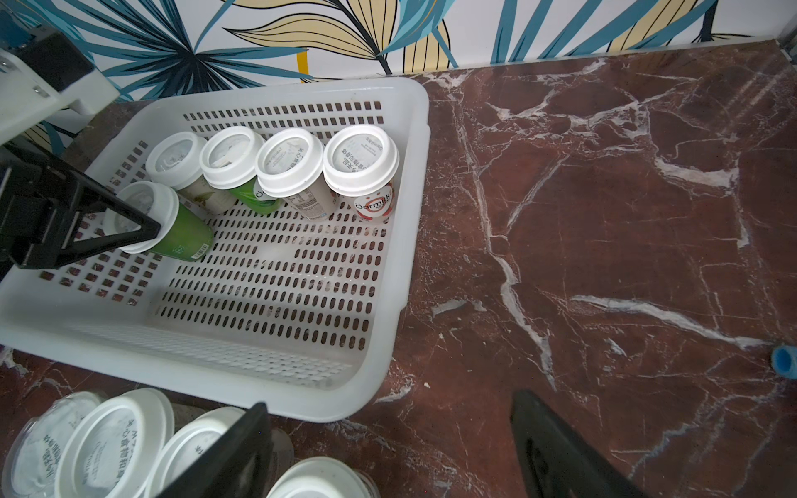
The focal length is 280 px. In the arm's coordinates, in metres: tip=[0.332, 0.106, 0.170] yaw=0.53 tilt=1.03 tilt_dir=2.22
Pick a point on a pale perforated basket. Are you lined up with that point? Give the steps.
Pale perforated basket: pixel (172, 362)
Going straight down, the gripper lands at: (428, 420)
Gap right in the picture ~ -0.152 m
Gap up in the picture ~ 0.026 m
Picture right, in the arm's axes = (cos(yaw), sin(yaw)) = (cos(0.53), sin(0.53)) = (0.863, 0.506)
Picture up, in the arm's axes = (-sin(yaw), cos(yaw)) = (-0.506, 0.863)
Move = gap right * picture right + gap up * picture up = -0.152 * (0.863, 0.506) + 0.026 * (-0.506, 0.863) = (-0.144, -0.054) m
Target = tip + move = (0.332, 0.106) + (-0.144, -0.054) = (0.188, 0.052) m
Length of the move = sqrt((-0.144)**2 + (-0.054)**2) = 0.154 m
Lined up (within 0.02 m)? 0.154 >= 0.02, so no
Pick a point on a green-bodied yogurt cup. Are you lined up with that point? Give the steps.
Green-bodied yogurt cup: pixel (185, 233)
Going straight down, the gripper lands at: (428, 420)
Gap right in the picture ~ -0.245 m
Gap up in the picture ~ 0.159 m
Picture right, in the arm's axes = (cos(yaw), sin(yaw)) = (cos(0.53), sin(0.53)) = (0.863, 0.506)
Picture up, in the arm's axes = (-sin(yaw), cos(yaw)) = (-0.506, 0.863)
Move = gap right * picture right + gap up * picture up = -0.245 * (0.863, 0.506) + 0.159 * (-0.506, 0.863) = (-0.292, 0.013) m
Target = tip + move = (0.332, 0.106) + (-0.292, 0.013) = (0.040, 0.119) m
Length of the move = sqrt((-0.292)**2 + 0.013**2) = 0.292 m
Lined up (within 0.02 m)? 0.292 >= 0.02, so no
